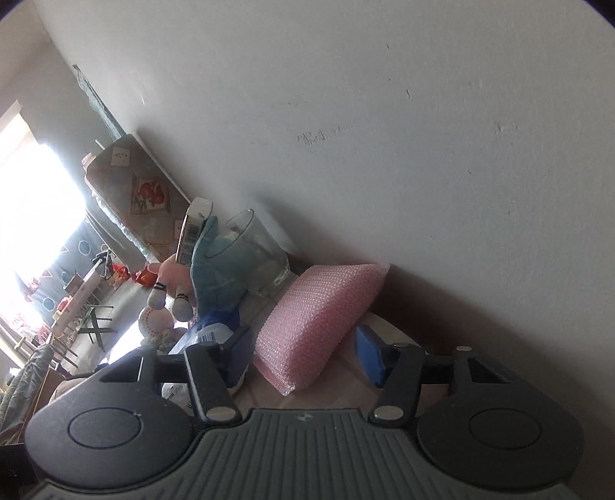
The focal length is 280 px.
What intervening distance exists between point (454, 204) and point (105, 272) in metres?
3.140

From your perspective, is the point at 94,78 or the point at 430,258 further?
the point at 94,78

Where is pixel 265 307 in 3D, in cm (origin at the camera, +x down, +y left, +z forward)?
(4.9, 4.4, 29.8)

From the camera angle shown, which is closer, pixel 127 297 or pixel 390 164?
pixel 390 164

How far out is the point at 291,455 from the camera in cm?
4.5

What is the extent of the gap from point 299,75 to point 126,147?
755mm

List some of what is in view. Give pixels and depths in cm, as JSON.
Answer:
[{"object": "pink sponge", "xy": [321, 320], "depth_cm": 16.4}]

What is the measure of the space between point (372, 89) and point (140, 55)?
29.7 cm

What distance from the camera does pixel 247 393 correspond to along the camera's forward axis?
8.15 inches

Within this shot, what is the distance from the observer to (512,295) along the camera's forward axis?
107mm

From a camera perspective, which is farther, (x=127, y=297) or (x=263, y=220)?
(x=127, y=297)

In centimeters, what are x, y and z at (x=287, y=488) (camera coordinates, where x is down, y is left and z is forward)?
(3.7, 0.3, 3.6)

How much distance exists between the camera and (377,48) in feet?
0.241

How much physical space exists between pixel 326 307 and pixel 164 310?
0.304m

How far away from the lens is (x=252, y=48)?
11.3cm

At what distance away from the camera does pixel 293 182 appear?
0.202m

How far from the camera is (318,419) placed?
55 mm

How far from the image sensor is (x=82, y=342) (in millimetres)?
2339
